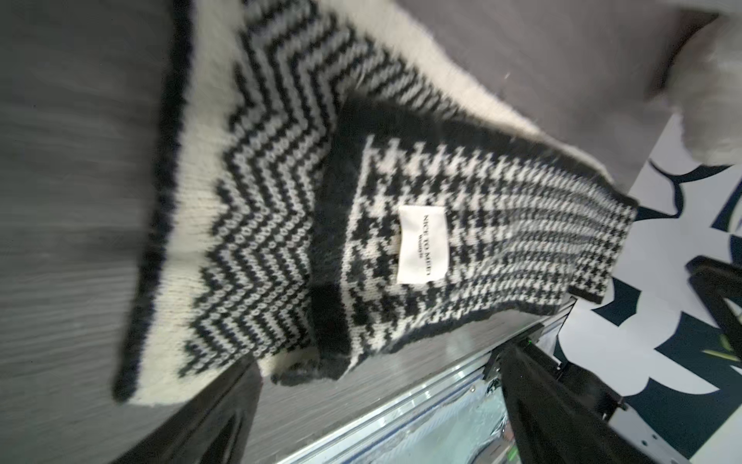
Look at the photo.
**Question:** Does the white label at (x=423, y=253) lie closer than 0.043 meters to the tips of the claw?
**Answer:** nope

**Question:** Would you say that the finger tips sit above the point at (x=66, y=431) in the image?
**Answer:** yep

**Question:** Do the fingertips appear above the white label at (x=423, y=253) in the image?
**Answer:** nope

